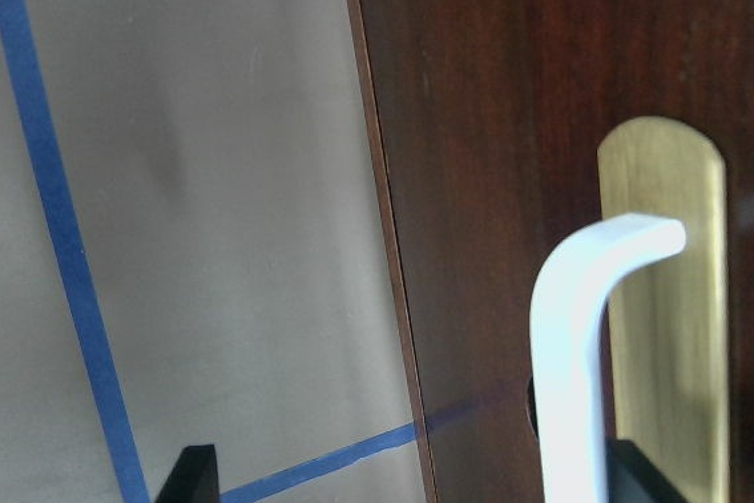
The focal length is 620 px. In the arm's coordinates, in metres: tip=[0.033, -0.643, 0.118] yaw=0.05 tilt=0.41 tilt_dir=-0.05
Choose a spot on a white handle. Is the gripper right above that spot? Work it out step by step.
White handle: at (576, 365)
Where the gripper would land: (272, 329)
Offset right in the picture ≈ 0.019 m
Offset up in the picture ≈ 0.036 m (as if seen from straight overhead; perspective puts the point's pixel below the landing spot)
Picture right, in the arm's axes = (cos(yaw), sin(yaw)) = (cos(0.05), sin(0.05)) = (0.999, 0.050)
Picture up, in the arm's axes = (-sin(yaw), cos(yaw)) = (-0.050, 0.999)
Move = offset right × picture right + offset up × picture up = 0.019 × (0.999, 0.050) + 0.036 × (-0.050, 0.999) = (0.017, 0.037) m
Target = tip + move = (0.033, -0.643) + (0.017, 0.037) = (0.050, -0.606) m
Length of the move = √(0.017² + 0.037²) = 0.041 m
Lined up (within 0.02 m)? 0.041 ≥ 0.02, so no
